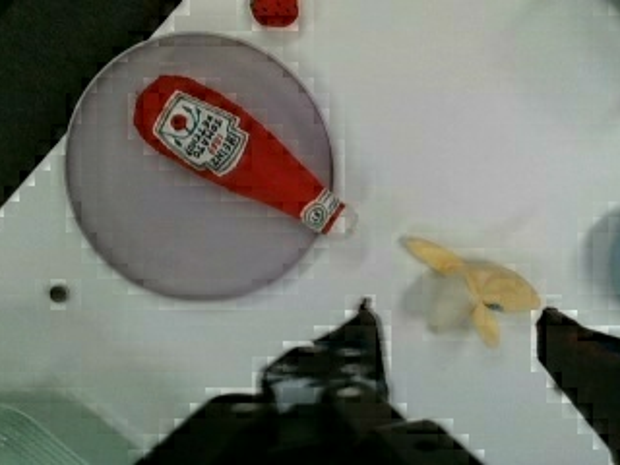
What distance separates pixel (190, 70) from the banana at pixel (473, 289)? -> Just about 13.4 inches.
